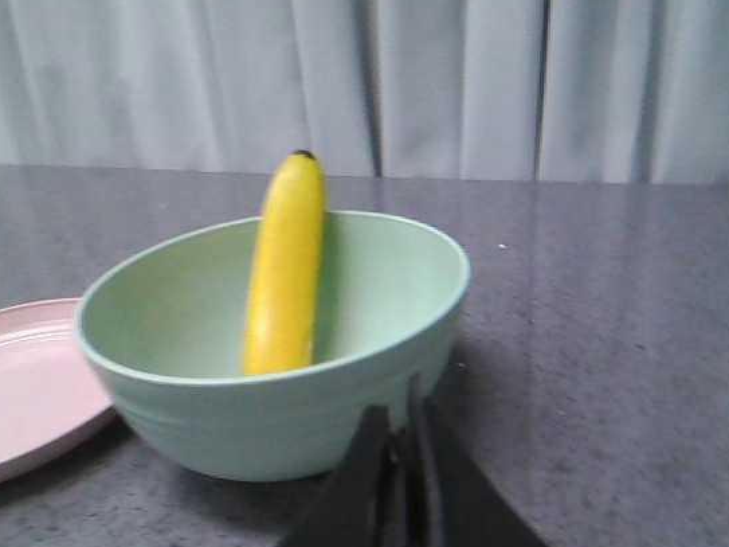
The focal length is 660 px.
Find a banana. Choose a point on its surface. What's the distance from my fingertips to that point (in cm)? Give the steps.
Where the fingertips would meet: pixel (407, 453), depth ≈ 11.7 cm
Banana: pixel (283, 268), depth ≈ 38.8 cm
Ahead = object depth − fingertip depth = 38.8 − 11.7 = 27.1 cm
Right of the fingertips ≈ -6.6 cm
Down from the fingertips ≈ -3.4 cm
Total distance = √(ahead² + right² + down²) = √(27.1² + (-6.6)² + (-3.4)²) = 28.1 cm
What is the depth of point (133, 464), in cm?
36.7
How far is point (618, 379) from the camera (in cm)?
40.8
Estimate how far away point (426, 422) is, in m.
0.102
